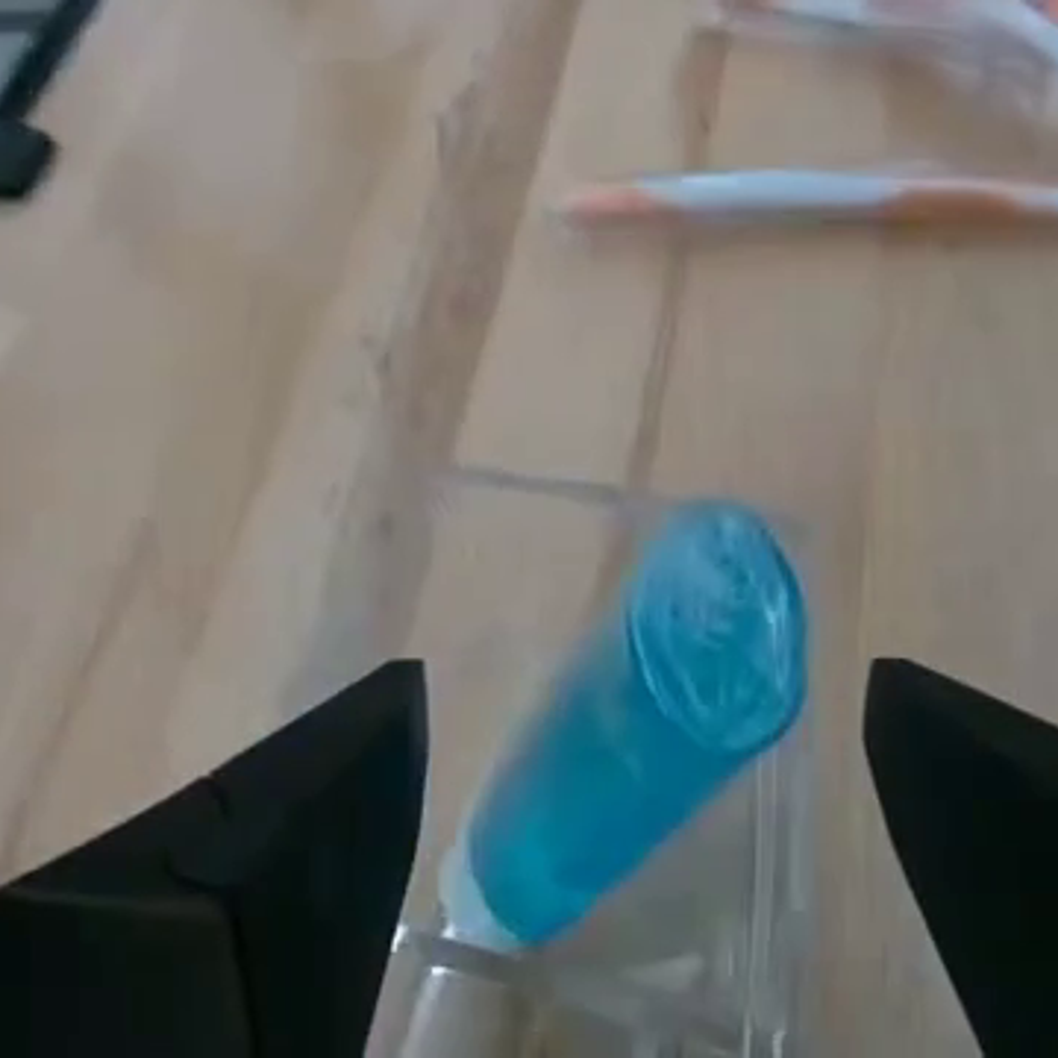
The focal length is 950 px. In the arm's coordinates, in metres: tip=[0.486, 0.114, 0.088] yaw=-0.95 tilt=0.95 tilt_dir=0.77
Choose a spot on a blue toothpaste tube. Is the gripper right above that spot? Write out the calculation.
Blue toothpaste tube: pixel (674, 721)
Where the gripper would land: (644, 695)
Offset right in the picture ≈ 0.003 m
Offset up in the picture ≈ -0.003 m
Picture right, in the arm's axes = (cos(yaw), sin(yaw)) = (cos(-0.95), sin(-0.95)) = (0.582, -0.813)
Picture up, in the arm's axes = (-sin(yaw), cos(yaw)) = (0.813, 0.582)
Move = offset right × picture right + offset up × picture up = 0.003 × (0.582, -0.813) + (-0.003) × (0.813, 0.582) = (-0.001, -0.004) m
Goal = tip + move = (0.486, 0.114) + (-0.001, -0.004) = (0.485, 0.110) m
Distance to move = √((-0.001)² + (-0.004)²) = 0.004 m
Lined up (within 0.02 m)? 0.004 < 0.02, so yes
